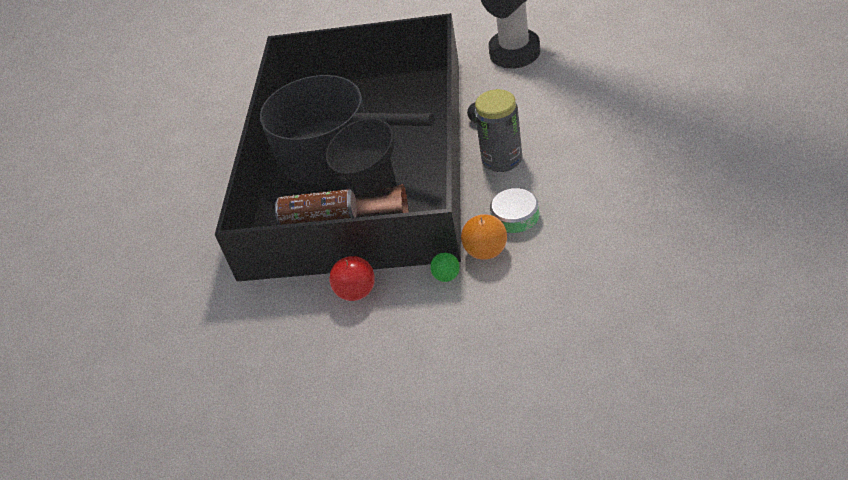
- From where the camera is, is the can at 316,207 the more distant one compared to the pot at 316,117?
A: No
B: Yes
- A: No
- Q: distance between the point at 433,25 and the pot at 316,117?
A: 1.0 ft
B: 2.0 ft
- A: 1.0 ft
- How far is the bowl at 361,148 located from the can at 316,207?
A: 0.1 ft
B: 0.6 ft
C: 0.3 ft
D: 1.1 ft
- B: 0.6 ft
- What distance is the point at 419,131 from the camera at?
A: 5.7 ft
B: 11.7 ft
- A: 5.7 ft
- Which has the larger distance to the camera, the point at 325,58 or the bowl at 361,148?
A: the point at 325,58
B: the bowl at 361,148
- A: the point at 325,58
- Where along the depth axis is the point at 39,472, counting from the camera?
A: 17.7 ft
B: 8.7 ft
C: 4.3 ft
- C: 4.3 ft
- What's the distance to the point at 359,80 from the camera position?
A: 6.2 ft
B: 9.2 ft
- A: 6.2 ft
